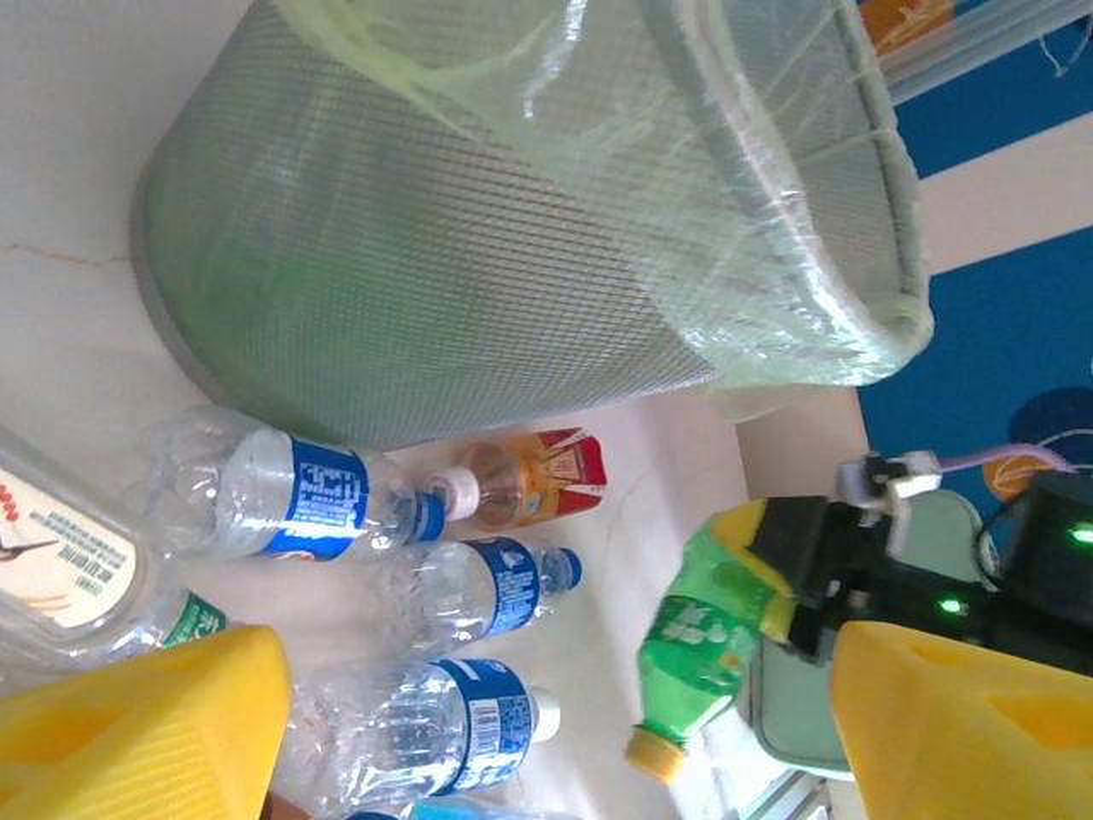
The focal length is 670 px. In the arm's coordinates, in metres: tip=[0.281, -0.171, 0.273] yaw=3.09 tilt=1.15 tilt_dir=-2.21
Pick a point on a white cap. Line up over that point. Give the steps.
White cap: at (549, 709)
Where the gripper would land: (21, 691)
Offset right in the picture: about 0.244 m
Offset up in the picture: about -0.008 m
Picture right, in the arm's axes = (cos(yaw), sin(yaw)) = (cos(3.09), sin(3.09)) = (-0.999, 0.052)
Picture up, in the arm's axes = (-sin(yaw), cos(yaw)) = (-0.052, -0.999)
Move = offset right * picture right + offset up * picture up = 0.244 * (-0.999, 0.052) + (-0.008) * (-0.052, -0.999) = (-0.243, 0.021) m
Target = tip + move = (0.281, -0.171) + (-0.243, 0.021) = (0.038, -0.150) m
Length of the move = sqrt((-0.243)^2 + 0.021^2) = 0.244 m
Lined up already (within 0.02 m)? 0.244 >= 0.02, so no
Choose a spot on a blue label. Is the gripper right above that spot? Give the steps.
Blue label: at (496, 696)
Where the gripper would land: (21, 691)
Offset right in the picture: about 0.186 m
Offset up in the picture: about -0.001 m
Picture right, in the arm's axes = (cos(yaw), sin(yaw)) = (cos(3.09), sin(3.09)) = (-0.999, 0.052)
Picture up, in the arm's axes = (-sin(yaw), cos(yaw)) = (-0.052, -0.999)
Move = offset right * picture right + offset up * picture up = 0.186 * (-0.999, 0.052) + (-0.001) * (-0.052, -0.999) = (-0.186, 0.011) m
Target = tip + move = (0.281, -0.171) + (-0.186, 0.011) = (0.095, -0.160) m
Length of the move = sqrt((-0.186)^2 + 0.011^2) = 0.186 m
Lined up (within 0.02 m)? 0.186 >= 0.02, so no
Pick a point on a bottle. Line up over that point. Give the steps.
Bottle: at (236, 487)
Where the gripper would land: (21, 691)
Offset right in the picture: about 0.037 m
Offset up in the picture: about 0.073 m
Picture right, in the arm's axes = (cos(yaw), sin(yaw)) = (cos(3.09), sin(3.09)) = (-0.999, 0.052)
Picture up, in the arm's axes = (-sin(yaw), cos(yaw)) = (-0.052, -0.999)
Move = offset right * picture right + offset up * picture up = 0.037 * (-0.999, 0.052) + 0.073 * (-0.052, -0.999) = (-0.041, -0.071) m
Target = tip + move = (0.281, -0.171) + (-0.041, -0.071) = (0.240, -0.242) m
Length of the move = sqrt((-0.041)^2 + (-0.071)^2) = 0.082 m
Lined up already (within 0.02 m)? 0.082 >= 0.02, so no
